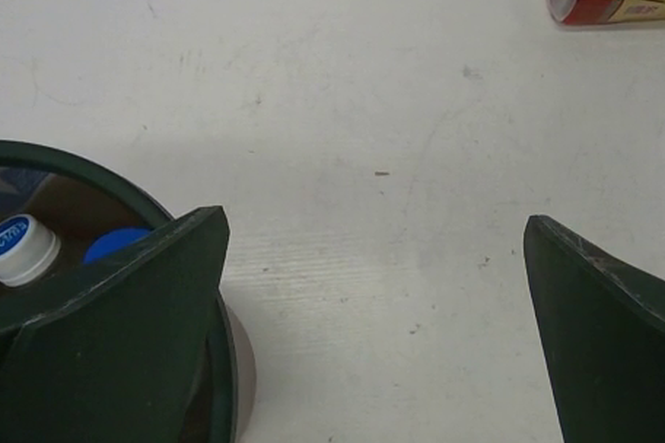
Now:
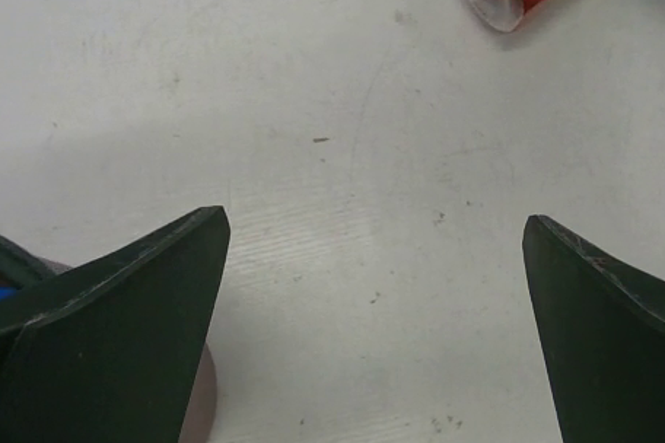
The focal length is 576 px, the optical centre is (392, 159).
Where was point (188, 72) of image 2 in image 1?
[270, 96]
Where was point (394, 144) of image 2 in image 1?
[449, 187]
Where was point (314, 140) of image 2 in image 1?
[375, 173]
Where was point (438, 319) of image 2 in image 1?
[472, 359]
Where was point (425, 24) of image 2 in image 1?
[490, 81]
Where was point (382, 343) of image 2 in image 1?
[416, 374]
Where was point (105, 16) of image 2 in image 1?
[203, 37]
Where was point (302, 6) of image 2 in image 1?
[380, 51]
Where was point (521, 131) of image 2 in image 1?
[570, 191]
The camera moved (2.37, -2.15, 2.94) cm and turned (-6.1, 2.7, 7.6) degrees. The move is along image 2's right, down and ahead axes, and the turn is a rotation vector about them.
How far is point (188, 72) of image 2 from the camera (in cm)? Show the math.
In image 1: (270, 96)
Lens distortion: small
With the camera's turn undone = (270, 96) rotated by (6.1, -2.7, -7.6) degrees = (228, 51)
Parallax in x = 228 − 188 = 40 px
Pixels from centre = 228 − 392 = -164 px
Depth = (focal length × move right − pixels from centre × move ahead) / parallax = (576 × 2.37 − (-164) × 2.94) / 40 = (1365.12 − (-482.16)) / 40 = 1847.28 / 40 = 46.2 cm
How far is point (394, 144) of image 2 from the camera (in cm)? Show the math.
In image 1: (449, 187)
Lens distortion: small
With the camera's turn undone = (449, 187) rotated by (6.1, -2.7, -7.6) degrees = (421, 120)
Parallax in x = 421 − 394 = 27 px
Pixels from centre = 421 − 392 = 29 px
Depth = (focal length × move right − pixels from centre × move ahead) / parallax = (576 × 2.37 − 29 × 2.94) / 27 = (1365.12 − 85.26) / 27 = 1279.86 / 27 = 47.4 cm
